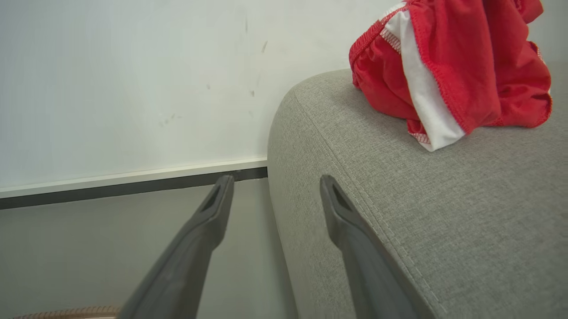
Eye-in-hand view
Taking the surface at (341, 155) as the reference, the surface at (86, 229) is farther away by 29.5 cm.
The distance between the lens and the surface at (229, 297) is 39.5 cm.
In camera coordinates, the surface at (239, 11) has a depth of 36.5 cm.
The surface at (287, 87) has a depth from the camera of 46.6 cm.
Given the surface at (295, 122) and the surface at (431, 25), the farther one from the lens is the surface at (295, 122).
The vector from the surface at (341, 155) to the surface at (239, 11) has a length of 34.7 cm.
